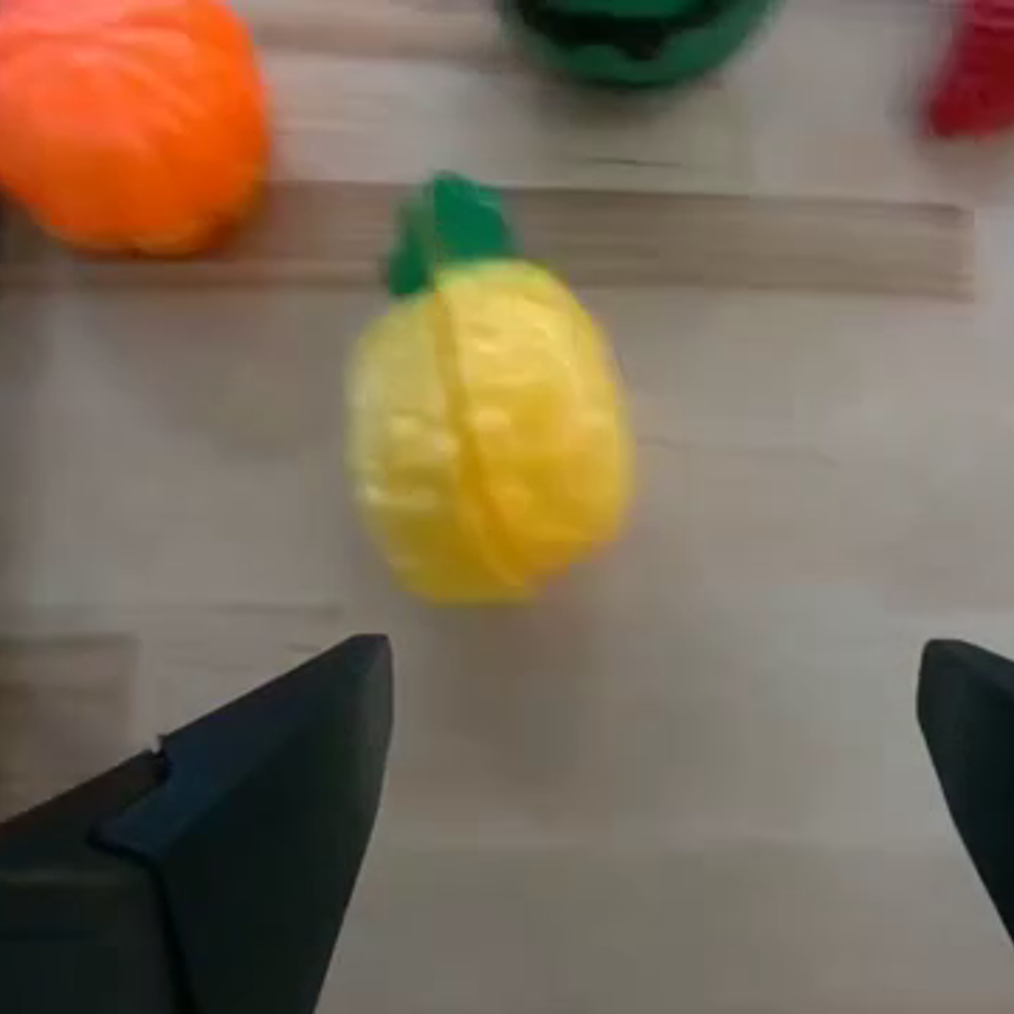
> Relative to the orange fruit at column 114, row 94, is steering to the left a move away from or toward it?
toward
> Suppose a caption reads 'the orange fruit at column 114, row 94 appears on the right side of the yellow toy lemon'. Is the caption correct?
no
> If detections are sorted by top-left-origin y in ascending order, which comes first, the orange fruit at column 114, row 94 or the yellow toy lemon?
the orange fruit
